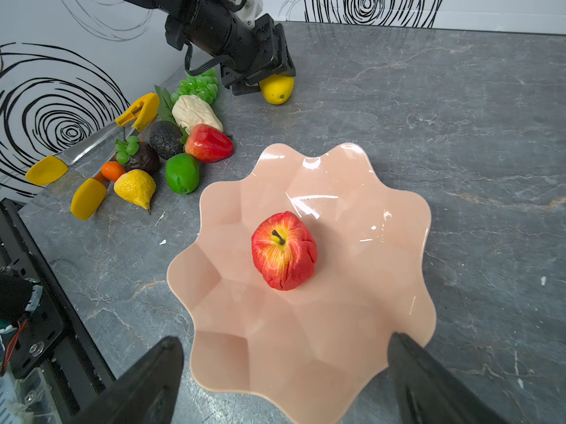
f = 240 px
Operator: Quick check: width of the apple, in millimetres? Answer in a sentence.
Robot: The true width of the apple is 60 millimetres.
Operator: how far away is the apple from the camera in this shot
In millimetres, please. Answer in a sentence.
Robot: Along the camera's viewing axis, the apple is 217 millimetres out.
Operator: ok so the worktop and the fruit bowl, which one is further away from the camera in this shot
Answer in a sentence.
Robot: In terms of distance to the camera, between the worktop and the fruit bowl the larger belongs to the worktop.
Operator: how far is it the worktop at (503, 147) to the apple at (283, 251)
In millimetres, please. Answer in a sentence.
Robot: Between the worktop and the apple, the distance is 304 millimetres.
